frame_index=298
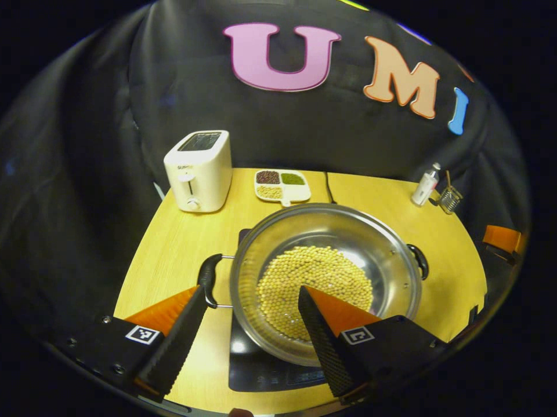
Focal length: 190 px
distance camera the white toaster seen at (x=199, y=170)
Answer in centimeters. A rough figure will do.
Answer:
Approximately 34 centimeters.
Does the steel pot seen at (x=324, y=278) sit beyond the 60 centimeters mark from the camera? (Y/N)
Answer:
N
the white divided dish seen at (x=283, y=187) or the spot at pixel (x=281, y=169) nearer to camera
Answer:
Looks like the white divided dish seen at (x=283, y=187).
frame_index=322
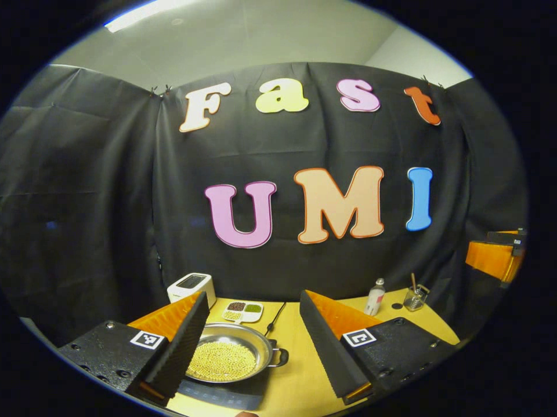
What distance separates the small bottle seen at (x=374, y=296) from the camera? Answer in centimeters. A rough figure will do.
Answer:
It's 50 centimeters away.
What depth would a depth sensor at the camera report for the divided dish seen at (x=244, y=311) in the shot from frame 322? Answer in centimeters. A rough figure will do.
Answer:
The camera is 62 centimeters from the divided dish seen at (x=244, y=311) in the shot from frame 322.
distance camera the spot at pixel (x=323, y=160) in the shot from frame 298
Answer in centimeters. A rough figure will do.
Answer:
Depth: 59 centimeters.
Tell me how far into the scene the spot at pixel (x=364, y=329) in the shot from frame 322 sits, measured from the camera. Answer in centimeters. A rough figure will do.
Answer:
Around 7 centimeters.
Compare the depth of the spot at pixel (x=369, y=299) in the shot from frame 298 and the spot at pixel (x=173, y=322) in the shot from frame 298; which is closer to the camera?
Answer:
The spot at pixel (x=173, y=322) in the shot from frame 298 sits closer.
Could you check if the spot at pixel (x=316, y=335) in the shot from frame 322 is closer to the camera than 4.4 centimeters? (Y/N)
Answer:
N
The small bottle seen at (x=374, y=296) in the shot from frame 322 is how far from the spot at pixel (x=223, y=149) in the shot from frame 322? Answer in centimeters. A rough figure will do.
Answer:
My estimate is 87 centimeters.
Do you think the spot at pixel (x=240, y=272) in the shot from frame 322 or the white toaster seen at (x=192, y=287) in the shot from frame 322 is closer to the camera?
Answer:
The white toaster seen at (x=192, y=287) in the shot from frame 322 sits closer.
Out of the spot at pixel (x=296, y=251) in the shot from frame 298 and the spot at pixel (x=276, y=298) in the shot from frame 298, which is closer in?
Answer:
The spot at pixel (x=276, y=298) in the shot from frame 298 is nearer.
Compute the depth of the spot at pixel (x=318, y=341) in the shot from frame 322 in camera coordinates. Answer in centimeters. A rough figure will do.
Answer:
Somewhere near 9 centimeters.
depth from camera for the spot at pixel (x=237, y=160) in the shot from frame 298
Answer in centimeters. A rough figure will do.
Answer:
Somewhere near 58 centimeters.
